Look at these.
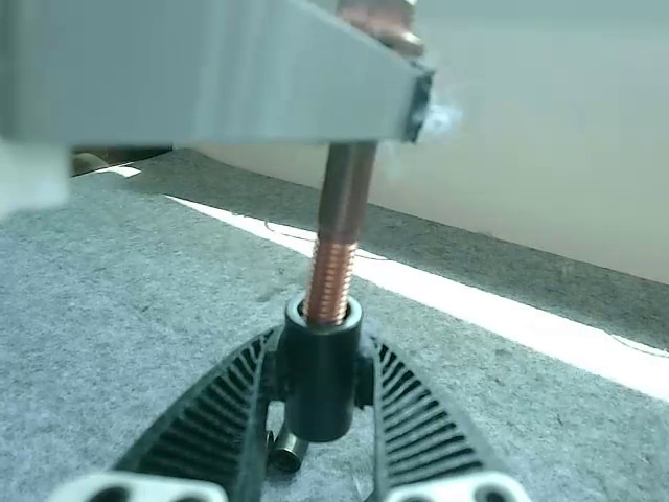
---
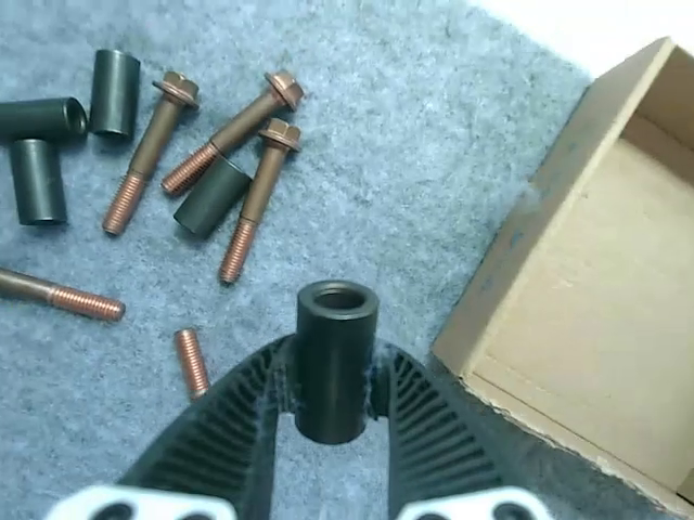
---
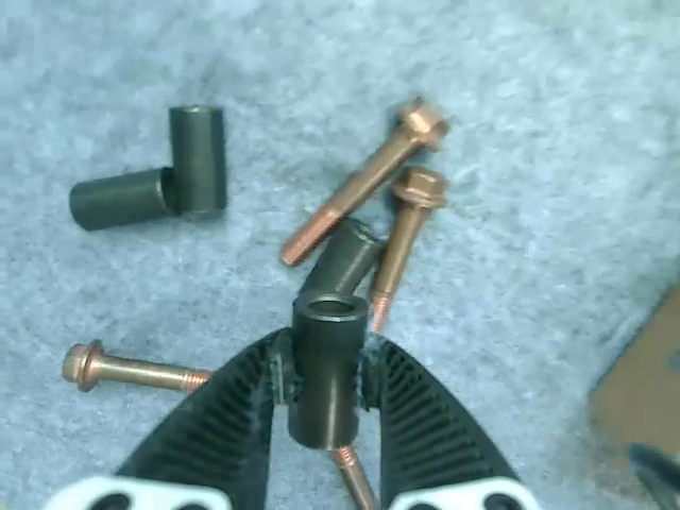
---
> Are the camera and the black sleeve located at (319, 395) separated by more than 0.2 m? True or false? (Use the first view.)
False.
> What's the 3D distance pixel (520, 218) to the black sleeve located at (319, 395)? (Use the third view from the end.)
About 0.407 m.
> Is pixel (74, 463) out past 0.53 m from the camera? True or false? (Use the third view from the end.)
False.
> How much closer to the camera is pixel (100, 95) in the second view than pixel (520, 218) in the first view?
0.271 m.
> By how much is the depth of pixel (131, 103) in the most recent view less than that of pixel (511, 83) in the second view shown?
0.063 m.
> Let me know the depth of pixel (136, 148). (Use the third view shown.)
About 0.174 m.
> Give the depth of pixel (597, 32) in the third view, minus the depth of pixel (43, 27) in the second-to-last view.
-0.060 m.
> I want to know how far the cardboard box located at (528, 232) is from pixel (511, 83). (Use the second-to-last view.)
About 0.082 m.
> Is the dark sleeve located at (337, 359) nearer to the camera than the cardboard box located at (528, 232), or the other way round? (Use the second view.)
The dark sleeve.
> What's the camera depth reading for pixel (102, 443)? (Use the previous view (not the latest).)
About 0.220 m.
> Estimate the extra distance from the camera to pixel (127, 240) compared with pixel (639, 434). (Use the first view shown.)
About 0.213 m.
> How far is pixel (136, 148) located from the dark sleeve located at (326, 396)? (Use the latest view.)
About 0.118 m.
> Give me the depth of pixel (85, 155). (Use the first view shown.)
About 0.694 m.
